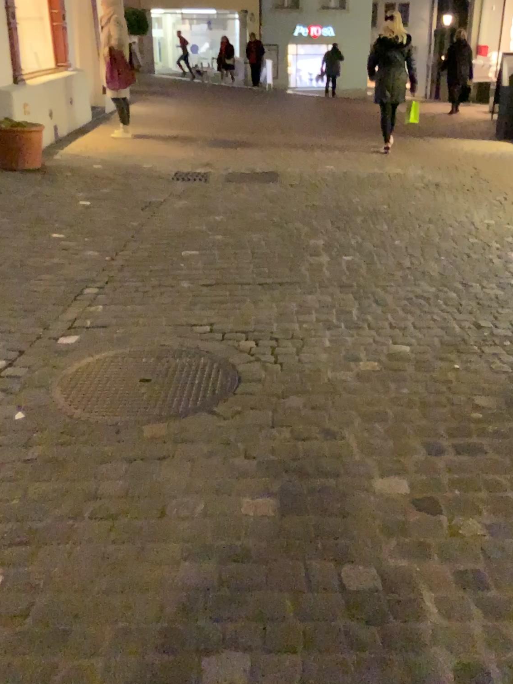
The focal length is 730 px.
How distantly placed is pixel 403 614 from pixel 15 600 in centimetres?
93

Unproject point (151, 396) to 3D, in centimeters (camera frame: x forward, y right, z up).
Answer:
(276, -40, -21)

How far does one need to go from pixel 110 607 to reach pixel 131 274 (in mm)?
2712

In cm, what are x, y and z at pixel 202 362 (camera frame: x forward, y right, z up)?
(305, -22, -9)

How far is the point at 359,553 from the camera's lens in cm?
190

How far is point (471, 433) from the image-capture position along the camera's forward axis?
8.06ft

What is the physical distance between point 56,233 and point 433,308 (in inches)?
104

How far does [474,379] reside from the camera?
2.86m

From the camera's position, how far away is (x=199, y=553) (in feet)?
6.29

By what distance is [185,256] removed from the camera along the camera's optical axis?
4.52 metres

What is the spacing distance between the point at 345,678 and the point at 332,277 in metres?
2.84

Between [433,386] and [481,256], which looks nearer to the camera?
[433,386]

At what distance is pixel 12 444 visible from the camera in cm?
245

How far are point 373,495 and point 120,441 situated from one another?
0.87 metres

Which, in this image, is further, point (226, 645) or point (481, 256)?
point (481, 256)

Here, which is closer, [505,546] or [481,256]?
[505,546]

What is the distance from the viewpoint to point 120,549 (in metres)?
1.93

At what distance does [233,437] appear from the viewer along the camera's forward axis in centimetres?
247

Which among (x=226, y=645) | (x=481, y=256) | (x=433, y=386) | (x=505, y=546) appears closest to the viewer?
(x=226, y=645)

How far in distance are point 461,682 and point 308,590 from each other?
419mm

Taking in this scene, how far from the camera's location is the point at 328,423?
2542 millimetres

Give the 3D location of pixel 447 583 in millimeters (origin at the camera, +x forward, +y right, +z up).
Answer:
(1790, 477, -603)

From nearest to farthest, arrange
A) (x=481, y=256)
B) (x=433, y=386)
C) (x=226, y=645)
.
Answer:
1. (x=226, y=645)
2. (x=433, y=386)
3. (x=481, y=256)
